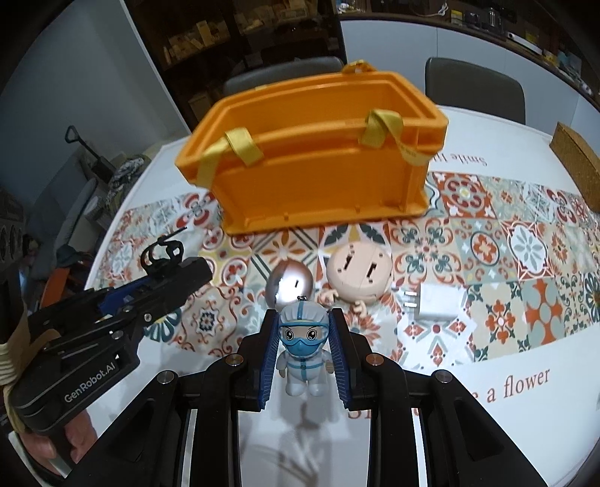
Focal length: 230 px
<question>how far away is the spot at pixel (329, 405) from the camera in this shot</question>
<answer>20 centimetres</answer>
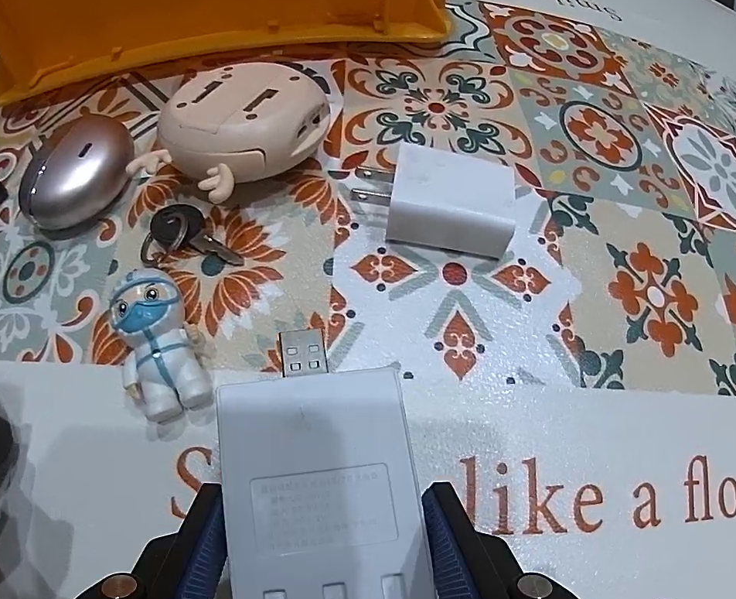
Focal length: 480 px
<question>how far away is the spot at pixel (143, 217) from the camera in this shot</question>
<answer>19 centimetres</answer>
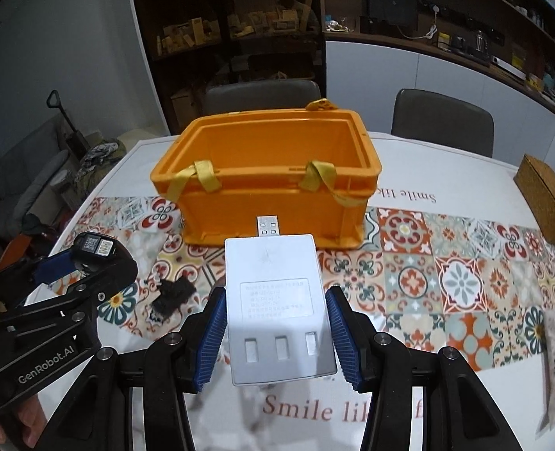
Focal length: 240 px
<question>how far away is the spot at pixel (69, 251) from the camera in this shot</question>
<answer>13 centimetres</answer>
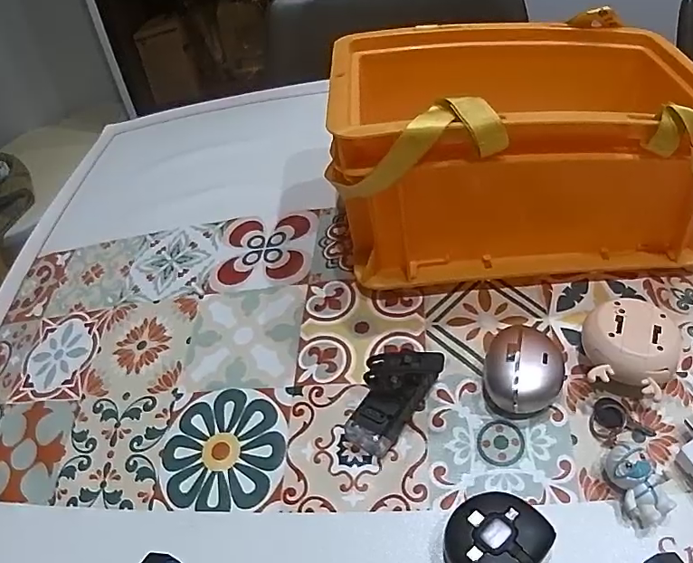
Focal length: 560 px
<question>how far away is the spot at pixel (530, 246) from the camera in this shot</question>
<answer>41 centimetres</answer>
